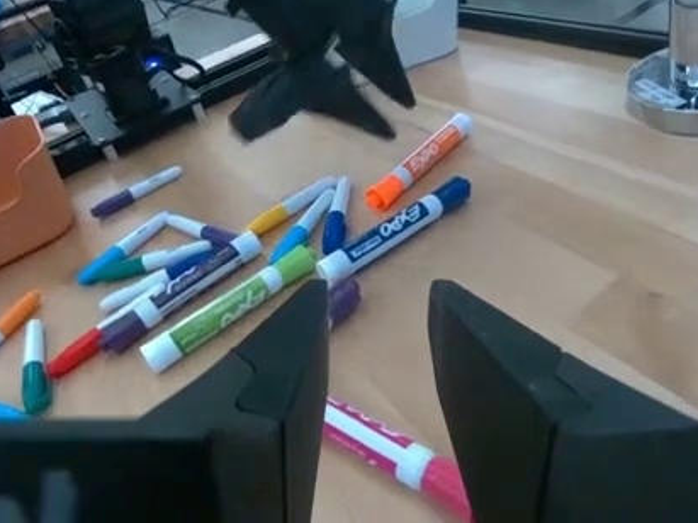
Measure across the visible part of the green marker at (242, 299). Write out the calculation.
Actual span: about 11.8 cm
Endpoints: (146, 362), (313, 254)
Span in pixels = sqrt((313 - 146)^2 + (362 - 254)^2) = 199 px
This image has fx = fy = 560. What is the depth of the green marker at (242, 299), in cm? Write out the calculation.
Depth = focal length * actual span / span in pixels = 560 * 11.8 / 199 = 33.2 cm
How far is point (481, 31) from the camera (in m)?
0.643
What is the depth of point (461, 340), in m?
0.087
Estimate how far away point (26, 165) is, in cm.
44.5
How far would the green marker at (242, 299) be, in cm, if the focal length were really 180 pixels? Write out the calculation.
Depth = focal length * actual span / span in pixels = 180 * 11.8 / 199 = 10.7 cm
